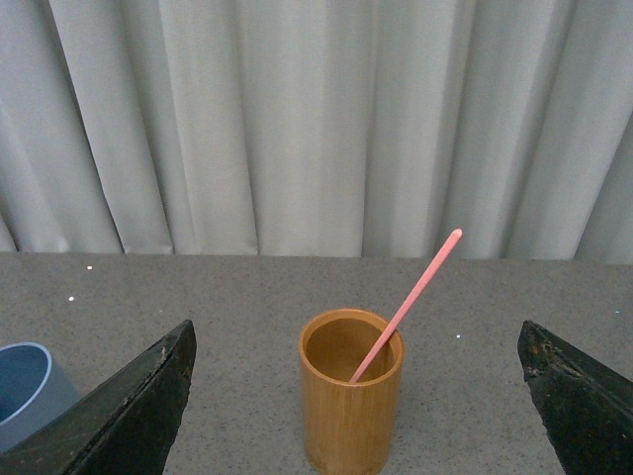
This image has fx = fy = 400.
Estimate the straight-line distance from the gripper tips to the blue cup.
Answer:
Approximately 30 cm
Seen from my wrist camera, is the orange-brown wooden holder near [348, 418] above or below my line, and how far?
Answer:
Down by 19 cm
Relative to the gripper, is the orange-brown wooden holder on the left?
Answer:
No
